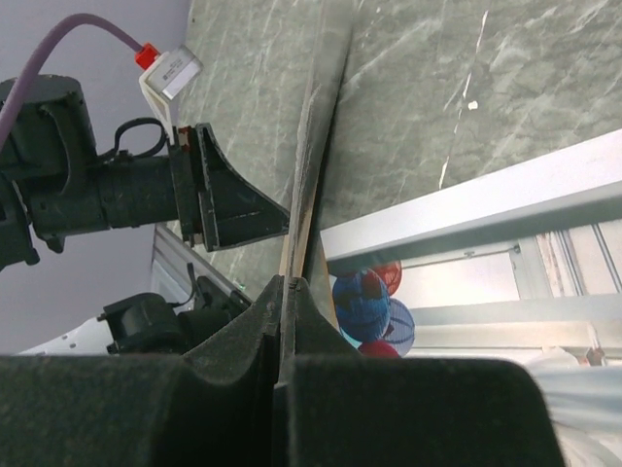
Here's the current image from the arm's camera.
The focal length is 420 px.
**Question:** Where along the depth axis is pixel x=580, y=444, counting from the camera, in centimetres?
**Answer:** I'd estimate 23.8 centimetres.

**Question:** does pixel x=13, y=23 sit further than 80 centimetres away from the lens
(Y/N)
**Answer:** N

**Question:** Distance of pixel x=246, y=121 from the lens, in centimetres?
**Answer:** About 51.4 centimetres from the camera.

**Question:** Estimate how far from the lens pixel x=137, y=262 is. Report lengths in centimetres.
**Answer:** I'd say 75.6 centimetres.

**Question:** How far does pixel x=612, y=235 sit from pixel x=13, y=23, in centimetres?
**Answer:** Around 68.8 centimetres.

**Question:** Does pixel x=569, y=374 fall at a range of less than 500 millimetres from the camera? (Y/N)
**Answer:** Y

